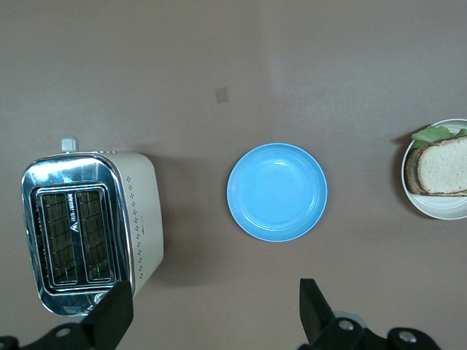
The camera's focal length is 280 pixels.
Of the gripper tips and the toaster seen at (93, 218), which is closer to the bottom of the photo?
The gripper tips
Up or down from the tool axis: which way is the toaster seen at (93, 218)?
Down
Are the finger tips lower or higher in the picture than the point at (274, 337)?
Higher
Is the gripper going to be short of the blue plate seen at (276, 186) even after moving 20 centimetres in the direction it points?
Yes
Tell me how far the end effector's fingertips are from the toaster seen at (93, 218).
13.5 inches
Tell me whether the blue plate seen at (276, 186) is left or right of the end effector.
Right
